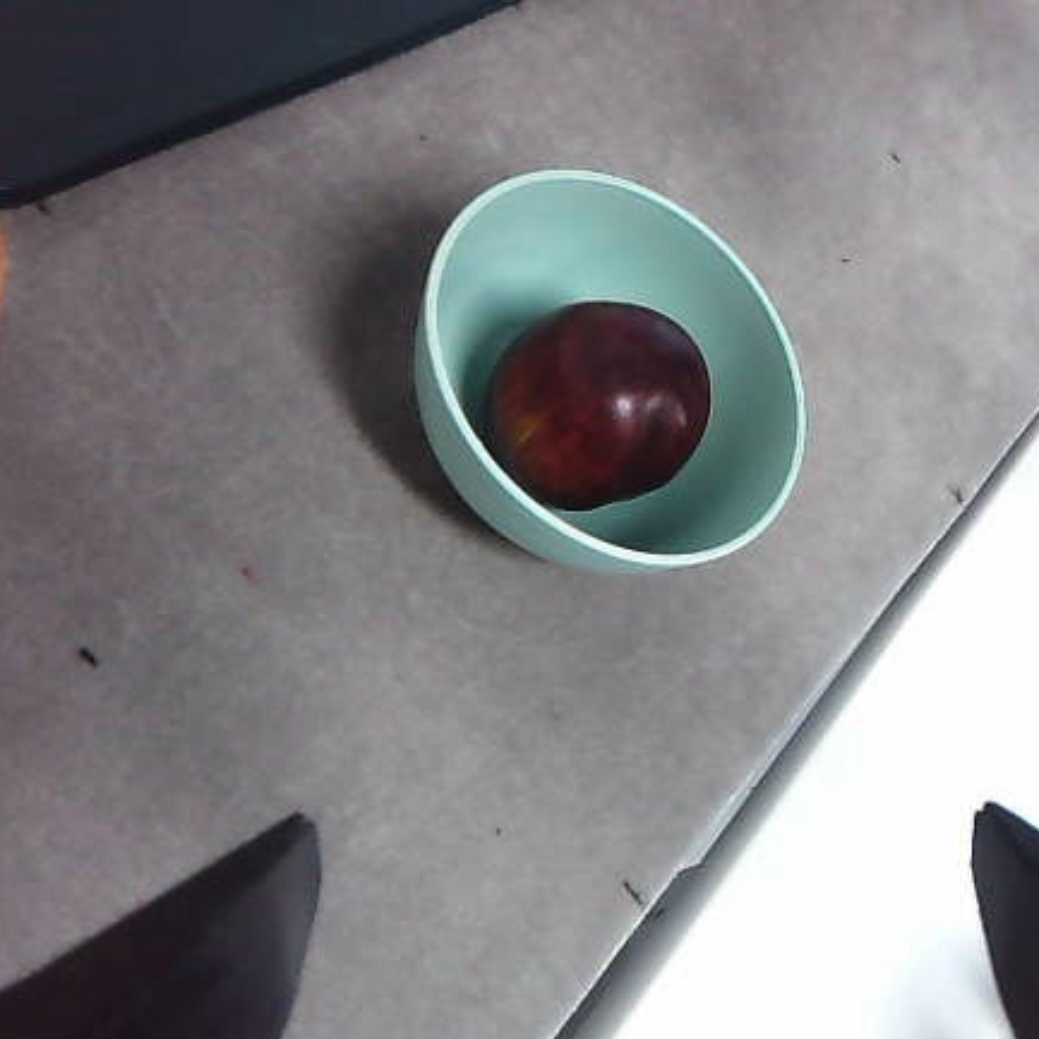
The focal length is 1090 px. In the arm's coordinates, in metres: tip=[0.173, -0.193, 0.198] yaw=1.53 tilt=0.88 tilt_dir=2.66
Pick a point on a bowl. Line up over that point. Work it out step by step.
Bowl: at (548, 241)
Spot straight below the gripper: (323, 963)
Error right in the image ≈ 0.037 m
Error up in the image ≈ 0.208 m
Image right, in the arm's axes = (cos(yaw), sin(yaw)) = (cos(1.53), sin(1.53)) = (0.041, 0.999)
Image up, in the arm's axes = (-sin(yaw), cos(yaw)) = (-0.999, 0.041)
Move = error right * image right + error up * image up = 0.037 * (0.041, 0.999) + 0.208 * (-0.999, 0.041) = (-0.206, 0.045) m
Target = tip + move = (0.173, -0.193) + (-0.206, 0.045) = (-0.033, -0.148) m
Length of the move = sqrt((-0.206)^2 + 0.045^2) = 0.211 m
Lined up before the move (within 0.02 m)? 0.211 >= 0.02, so no
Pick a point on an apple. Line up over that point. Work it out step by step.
Apple: at (601, 389)
Spot straight below the gripper: (323, 963)
Error right in the image ≈ 0.044 m
Error up in the image ≈ 0.142 m
Image right, in the arm's axes = (cos(yaw), sin(yaw)) = (cos(1.53), sin(1.53)) = (0.041, 0.999)
Image up, in the arm's axes = (-sin(yaw), cos(yaw)) = (-0.999, 0.041)
Move = error right * image right + error up * image up = 0.044 * (0.041, 0.999) + 0.142 * (-0.999, 0.041) = (-0.140, 0.050) m
Target = tip + move = (0.173, -0.193) + (-0.140, 0.050) = (0.033, -0.143) m
Length of the move = sqrt((-0.140)^2 + 0.050^2) = 0.149 m
Lined up before the move (within 0.02 m)? 0.149 >= 0.02, so no
